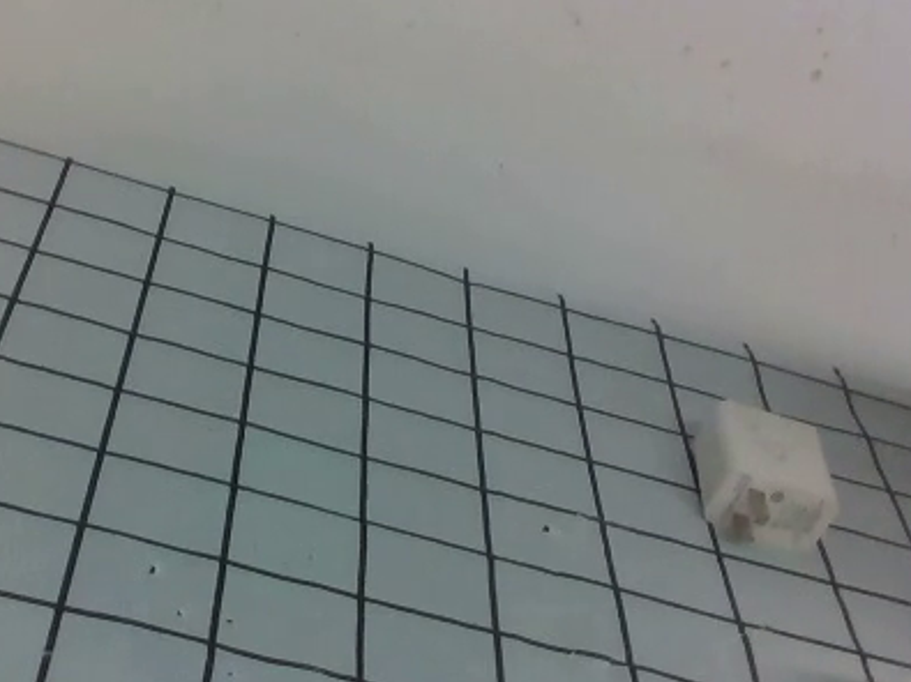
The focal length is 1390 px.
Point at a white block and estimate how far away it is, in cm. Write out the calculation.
Position in the image: (762, 466)
Edge pixels: (697, 460), (835, 499)
Span in the image = √((835 − 697)² + (499 − 460)²) = 143 px
Real span ≈ 5.8 cm
Depth = focal length × real span ÷ span in the image = 1390 × 5.8 ÷ 143 = 56.4 cm
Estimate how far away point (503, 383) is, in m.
0.621
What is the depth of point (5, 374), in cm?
53.3
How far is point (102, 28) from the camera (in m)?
0.645
